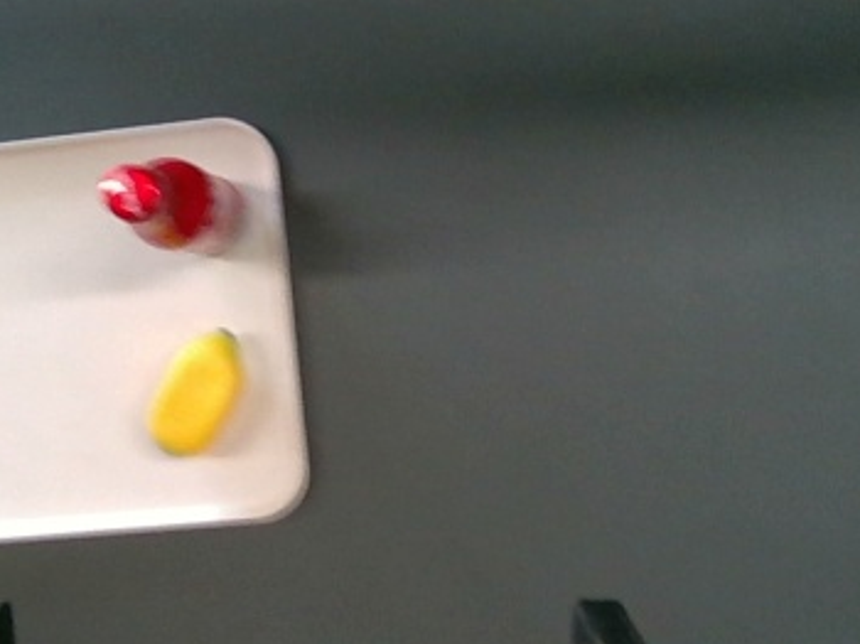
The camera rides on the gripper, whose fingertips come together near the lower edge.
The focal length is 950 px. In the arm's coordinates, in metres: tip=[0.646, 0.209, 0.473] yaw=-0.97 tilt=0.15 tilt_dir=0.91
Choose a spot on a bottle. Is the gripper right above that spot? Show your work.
Bottle: pixel (175, 205)
Where the gripper would land: (366, 381)
Error right in the picture ≈ -0.105 m
Error up in the picture ≈ 0.109 m
Picture right, in the arm's axes = (cos(yaw), sin(yaw)) = (cos(-0.97), sin(-0.97)) = (0.565, -0.825)
Picture up, in the arm's axes = (-sin(yaw), cos(yaw)) = (0.825, 0.565)
Move = error right × picture right + error up × picture up = -0.105 × (0.565, -0.825) + 0.109 × (0.825, 0.565) = (0.031, 0.148) m
Target = tip + move = (0.646, 0.209) + (0.031, 0.148) = (0.677, 0.357) m
Distance to move = √(0.031² + 0.148²) = 0.151 m
Lined up (within 0.02 m)? 0.151 ≥ 0.02, so no
